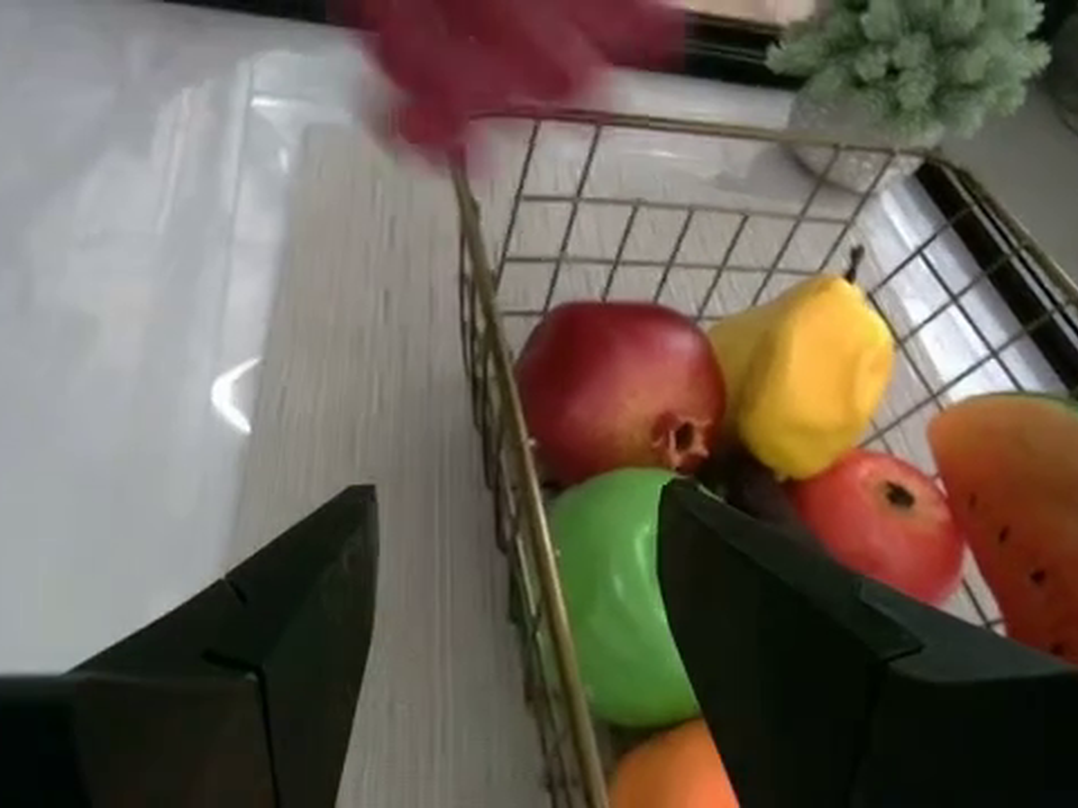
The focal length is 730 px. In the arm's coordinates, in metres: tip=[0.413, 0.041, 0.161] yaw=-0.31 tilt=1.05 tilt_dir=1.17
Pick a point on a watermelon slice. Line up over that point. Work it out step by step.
Watermelon slice: pixel (1058, 512)
Spot straight below the gripper: (418, 774)
Gap right in the picture: about 0.174 m
Gap up in the picture: about 0.053 m
Picture right, in the arm's axes = (cos(yaw), sin(yaw)) = (cos(-0.31), sin(-0.31)) = (0.952, -0.305)
Picture up, in the arm's axes = (-sin(yaw), cos(yaw)) = (0.305, 0.952)
Move = gap right * picture right + gap up * picture up = 0.174 * (0.952, -0.305) + 0.053 * (0.305, 0.952) = (0.182, -0.003) m
Target = tip + move = (0.413, 0.041) + (0.182, -0.003) = (0.595, 0.038) m
Distance to move = sqrt(0.182^2 + (-0.003)^2) = 0.182 m
Already lined up (within 0.02 m)? 0.182 >= 0.02, so no
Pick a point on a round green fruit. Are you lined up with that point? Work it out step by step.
Round green fruit: pixel (616, 584)
Spot straight below the gripper: (418, 774)
Gap right in the picture: about 0.049 m
Gap up in the picture: about 0.039 m
Picture right, in the arm's axes = (cos(yaw), sin(yaw)) = (cos(-0.31), sin(-0.31)) = (0.952, -0.305)
Picture up, in the arm's axes = (-sin(yaw), cos(yaw)) = (0.305, 0.952)
Move = gap right * picture right + gap up * picture up = 0.049 * (0.952, -0.305) + 0.039 * (0.305, 0.952) = (0.059, 0.022) m
Target = tip + move = (0.413, 0.041) + (0.059, 0.022) = (0.472, 0.063) m
Distance to move = sqrt(0.059^2 + 0.022^2) = 0.063 m
Lined up (within 0.02 m)? 0.063 >= 0.02, so no
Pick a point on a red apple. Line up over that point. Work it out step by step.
Red apple: pixel (623, 384)
Spot straight below the gripper: (418, 774)
Gap right in the picture: about 0.058 m
Gap up in the picture: about 0.110 m
Picture right, in the arm's axes = (cos(yaw), sin(yaw)) = (cos(-0.31), sin(-0.31)) = (0.952, -0.305)
Picture up, in the arm's axes = (-sin(yaw), cos(yaw)) = (0.305, 0.952)
Move = gap right * picture right + gap up * picture up = 0.058 * (0.952, -0.305) + 0.110 * (0.305, 0.952) = (0.089, 0.087) m
Target = tip + move = (0.413, 0.041) + (0.089, 0.087) = (0.502, 0.128) m
Distance to move = sqrt(0.089^2 + 0.087^2) = 0.124 m
Already lined up (within 0.02 m)? 0.124 >= 0.02, so no
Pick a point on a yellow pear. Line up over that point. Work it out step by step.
Yellow pear: pixel (805, 371)
Spot straight below the gripper: (418, 774)
Gap right in the picture: about 0.113 m
Gap up in the picture: about 0.105 m
Picture right, in the arm's axes = (cos(yaw), sin(yaw)) = (cos(-0.31), sin(-0.31)) = (0.952, -0.305)
Picture up, in the arm's axes = (-sin(yaw), cos(yaw)) = (0.305, 0.952)
Move = gap right * picture right + gap up * picture up = 0.113 * (0.952, -0.305) + 0.105 * (0.305, 0.952) = (0.140, 0.065) m
Target = tip + move = (0.413, 0.041) + (0.140, 0.065) = (0.553, 0.106) m
Distance to move = sqrt(0.140^2 + 0.065^2) = 0.154 m
Already lined up (within 0.02 m)? 0.154 >= 0.02, so no
